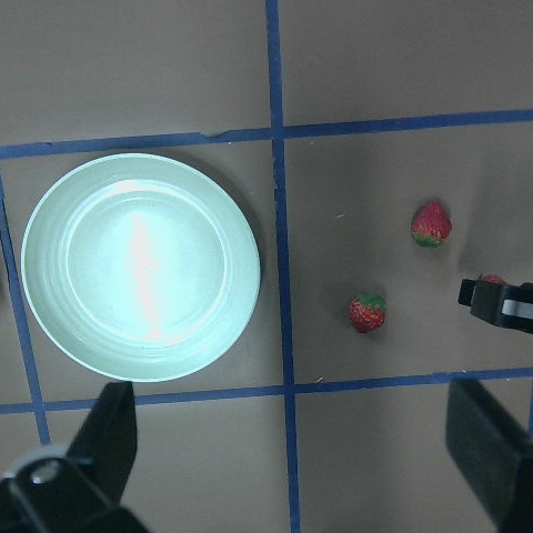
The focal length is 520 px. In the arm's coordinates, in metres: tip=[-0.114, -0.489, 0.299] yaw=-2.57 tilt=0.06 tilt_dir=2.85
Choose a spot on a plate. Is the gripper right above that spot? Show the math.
Plate: pixel (141, 258)
Going straight down, the gripper lands at: (260, 223)
Gap right in the picture ≈ -0.103 m
Gap up in the picture ≈ -0.027 m
Picture right, in the arm's axes = (cos(yaw), sin(yaw)) = (cos(-2.57), sin(-2.57)) = (-0.841, -0.541)
Picture up, in the arm's axes = (-sin(yaw), cos(yaw)) = (0.541, -0.841)
Move = gap right × picture right + gap up × picture up = -0.103 × (-0.841, -0.541) + (-0.027) × (0.541, -0.841) = (0.072, 0.078) m
Goal = tip + move = (-0.114, -0.489) + (0.072, 0.078) = (-0.042, -0.411) m
Distance to move = √(0.072² + 0.078²) = 0.106 m
Lined up (within 0.02 m)? 0.106 ≥ 0.02, so no
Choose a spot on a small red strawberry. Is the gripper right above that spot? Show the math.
Small red strawberry: pixel (366, 310)
Going straight down, the gripper lands at: (260, 223)
Gap right in the picture ≈ 0.089 m
Gap up in the picture ≈ -0.074 m
Picture right, in the arm's axes = (cos(yaw), sin(yaw)) = (cos(-2.57), sin(-2.57)) = (-0.841, -0.541)
Picture up, in the arm's axes = (-sin(yaw), cos(yaw)) = (0.541, -0.841)
Move = gap right × picture right + gap up × picture up = 0.089 × (-0.841, -0.541) + (-0.074) × (0.541, -0.841) = (-0.115, 0.014) m
Goal = tip + move = (-0.114, -0.489) + (-0.115, 0.014) = (-0.229, -0.475) m
Distance to move = √((-0.115)² + 0.014²) = 0.116 m
Lined up (within 0.02 m)? 0.116 ≥ 0.02, so no
